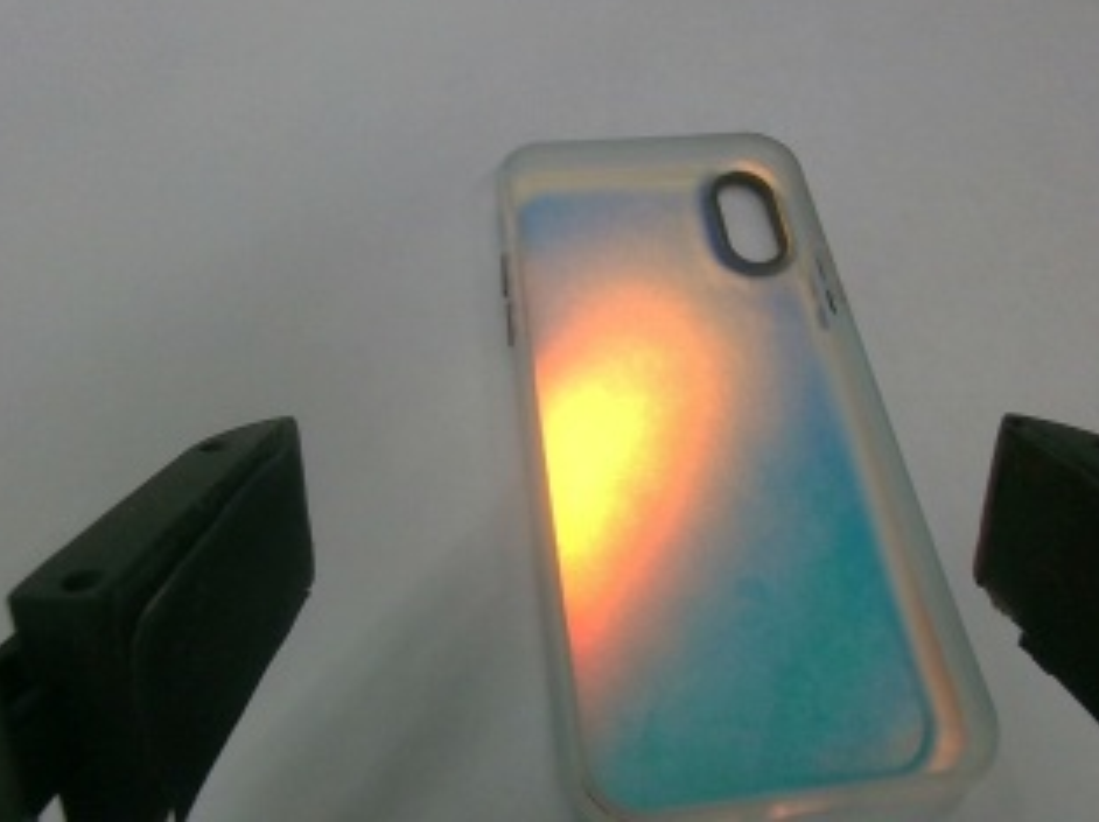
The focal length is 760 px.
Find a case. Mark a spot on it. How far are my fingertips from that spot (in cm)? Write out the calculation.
Where the fingertips would meet: at (629, 453), depth ≈ 11.4 cm
Case: at (733, 491), depth ≈ 15.4 cm
Ahead = object depth - fingertip depth = 15.4 - 11.4 = 4.0 cm
Right of the fingertips ≈ 2.5 cm
Down from the fingertips ≈ 1.1 cm
Straight-line distance = √(ahead² + right² + down²) = √(4.0² + 2.5² + 1.1²) = 4.8 cm
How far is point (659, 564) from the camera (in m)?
0.146
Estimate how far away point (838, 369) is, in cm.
17.0
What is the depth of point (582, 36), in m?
0.219
